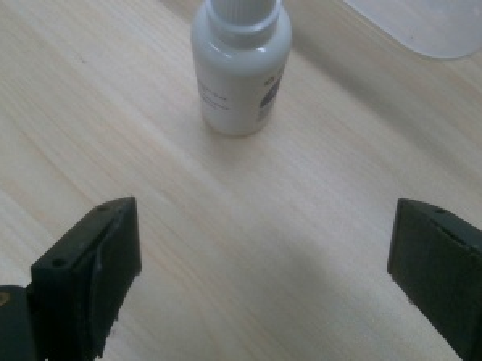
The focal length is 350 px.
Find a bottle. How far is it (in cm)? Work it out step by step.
Pixel: (241, 68)
Edge pixels: (195, 68), (284, 68)
Size in the image = 284 - 195 = 89 px
True size ≈ 2.7 cm
Distance from the camera = focal length × true size / size in the image = 350 × 2.7 / 89 = 10.6 cm
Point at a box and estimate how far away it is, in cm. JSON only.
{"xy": [440, 24], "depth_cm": 15.8}
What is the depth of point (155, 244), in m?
0.139
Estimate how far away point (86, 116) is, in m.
0.148
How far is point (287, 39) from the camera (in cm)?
10.2
